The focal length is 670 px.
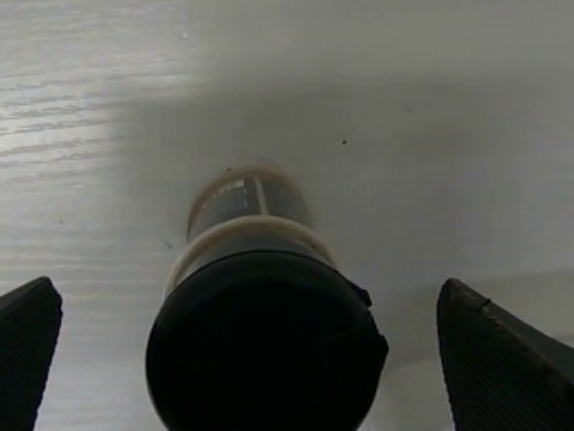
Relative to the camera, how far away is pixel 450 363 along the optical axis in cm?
13.7

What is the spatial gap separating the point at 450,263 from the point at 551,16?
8.3 centimetres

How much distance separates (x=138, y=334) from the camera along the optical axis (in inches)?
8.62

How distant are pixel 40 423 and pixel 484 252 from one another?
0.522ft

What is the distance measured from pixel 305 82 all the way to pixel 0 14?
0.09 metres

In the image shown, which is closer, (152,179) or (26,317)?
(26,317)

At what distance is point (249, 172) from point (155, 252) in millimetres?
40

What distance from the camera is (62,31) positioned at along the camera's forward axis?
197mm

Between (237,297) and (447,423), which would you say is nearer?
(237,297)

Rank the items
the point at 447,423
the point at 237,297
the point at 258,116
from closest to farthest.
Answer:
the point at 237,297, the point at 447,423, the point at 258,116

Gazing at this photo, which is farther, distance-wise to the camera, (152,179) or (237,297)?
(152,179)

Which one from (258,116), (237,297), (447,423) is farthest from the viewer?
(258,116)

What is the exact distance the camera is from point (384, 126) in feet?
0.69

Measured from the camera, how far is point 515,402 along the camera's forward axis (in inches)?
3.97

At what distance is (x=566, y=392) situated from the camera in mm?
86

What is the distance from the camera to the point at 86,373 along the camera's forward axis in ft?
0.72

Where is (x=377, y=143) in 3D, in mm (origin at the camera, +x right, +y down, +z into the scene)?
(28, -22, 211)

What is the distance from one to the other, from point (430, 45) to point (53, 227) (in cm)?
13.0

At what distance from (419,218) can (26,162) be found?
0.411ft

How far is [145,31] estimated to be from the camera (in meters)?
0.20

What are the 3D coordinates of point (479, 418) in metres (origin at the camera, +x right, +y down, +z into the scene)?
(0.034, 0.036, 0.118)

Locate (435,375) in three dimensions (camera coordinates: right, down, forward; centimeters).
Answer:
(4.8, 5.2, 22.0)

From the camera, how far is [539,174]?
0.713ft
